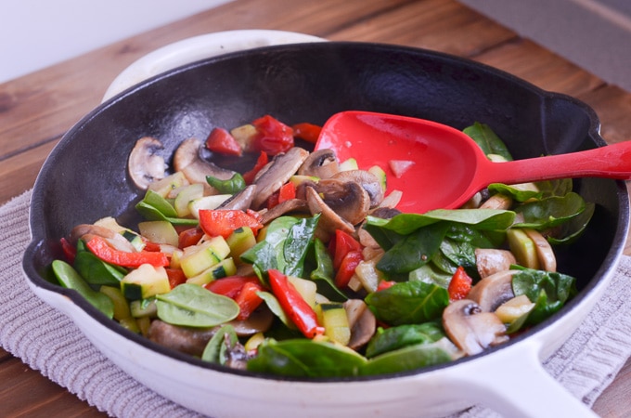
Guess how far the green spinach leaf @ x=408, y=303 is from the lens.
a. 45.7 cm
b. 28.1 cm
a
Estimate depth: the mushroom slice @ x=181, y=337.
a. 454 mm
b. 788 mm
a
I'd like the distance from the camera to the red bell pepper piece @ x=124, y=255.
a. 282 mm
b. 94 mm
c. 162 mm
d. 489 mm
d
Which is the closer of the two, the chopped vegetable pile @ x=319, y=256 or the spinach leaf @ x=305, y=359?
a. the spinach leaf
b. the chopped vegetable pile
a
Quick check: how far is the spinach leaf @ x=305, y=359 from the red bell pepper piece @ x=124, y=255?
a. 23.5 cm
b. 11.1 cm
b
